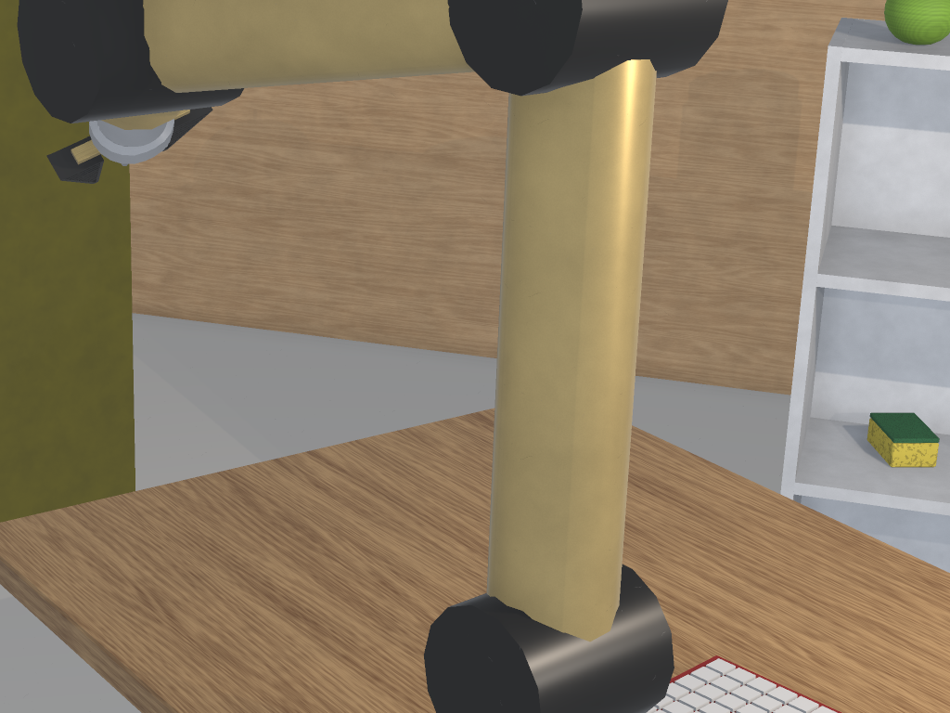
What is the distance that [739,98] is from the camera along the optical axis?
12.844 feet

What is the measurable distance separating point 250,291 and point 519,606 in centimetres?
328.5

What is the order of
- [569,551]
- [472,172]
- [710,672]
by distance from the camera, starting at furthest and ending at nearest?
[472,172] → [710,672] → [569,551]

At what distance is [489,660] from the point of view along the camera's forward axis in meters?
1.126

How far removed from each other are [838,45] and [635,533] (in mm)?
682

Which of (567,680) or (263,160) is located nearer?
(567,680)

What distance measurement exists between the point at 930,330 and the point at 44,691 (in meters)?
1.390

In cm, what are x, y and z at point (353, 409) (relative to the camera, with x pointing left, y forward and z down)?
(25.8, 388.3, 11.4)

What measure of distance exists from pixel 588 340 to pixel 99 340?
2.222 metres

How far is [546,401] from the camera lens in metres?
1.076

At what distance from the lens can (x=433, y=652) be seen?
1.168 m

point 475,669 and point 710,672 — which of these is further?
point 710,672

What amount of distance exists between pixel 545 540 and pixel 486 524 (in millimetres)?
563

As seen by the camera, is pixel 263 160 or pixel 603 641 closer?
pixel 603 641

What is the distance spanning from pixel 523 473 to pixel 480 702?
6.07 inches

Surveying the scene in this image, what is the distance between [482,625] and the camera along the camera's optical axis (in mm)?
1125

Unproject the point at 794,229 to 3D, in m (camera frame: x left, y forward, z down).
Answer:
(-0.696, 3.972, -0.276)

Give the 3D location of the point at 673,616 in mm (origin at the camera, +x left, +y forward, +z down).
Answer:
(-164, 1506, 215)

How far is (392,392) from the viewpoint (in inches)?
157.32

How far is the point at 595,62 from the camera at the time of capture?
0.998 metres

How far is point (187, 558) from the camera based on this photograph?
5.151 ft

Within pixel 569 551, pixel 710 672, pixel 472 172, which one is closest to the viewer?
pixel 569 551

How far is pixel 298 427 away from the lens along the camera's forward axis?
3.772 meters
